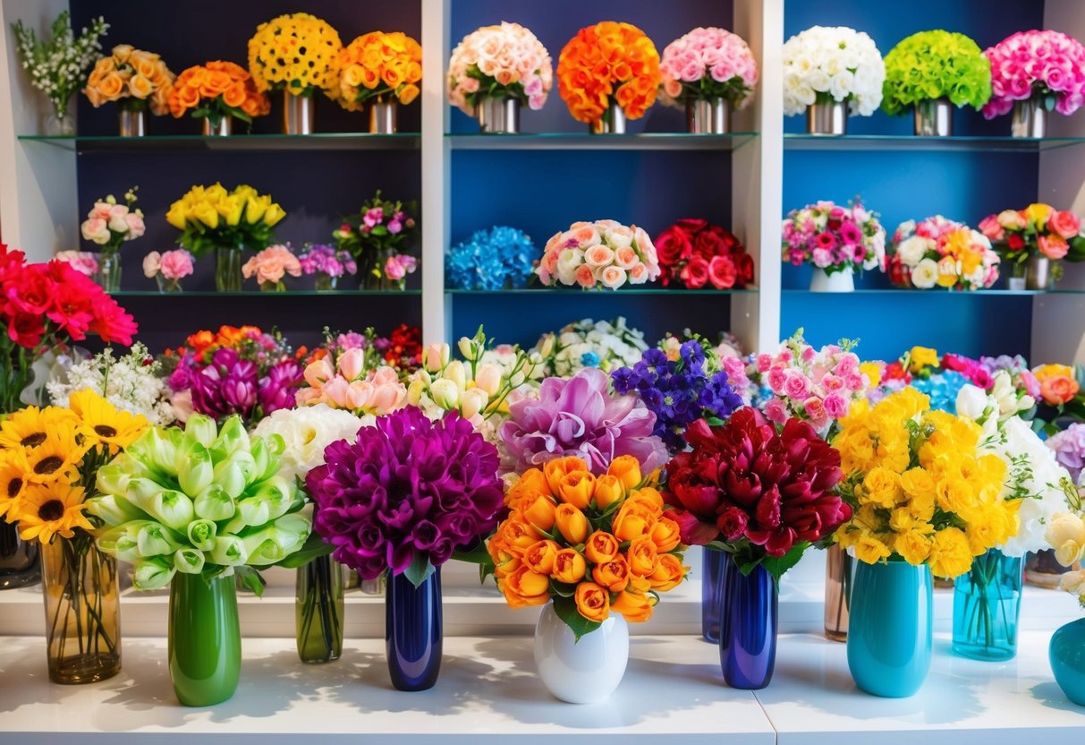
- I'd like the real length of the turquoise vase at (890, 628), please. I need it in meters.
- 0.207 m.
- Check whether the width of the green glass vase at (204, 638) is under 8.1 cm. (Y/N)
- N.
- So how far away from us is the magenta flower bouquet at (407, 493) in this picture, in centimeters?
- 221.4 cm.
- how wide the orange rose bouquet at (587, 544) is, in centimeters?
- 26.8 cm.
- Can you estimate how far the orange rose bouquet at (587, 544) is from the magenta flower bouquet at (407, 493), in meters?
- 0.274 m.
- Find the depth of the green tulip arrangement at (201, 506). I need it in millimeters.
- 2163 mm.
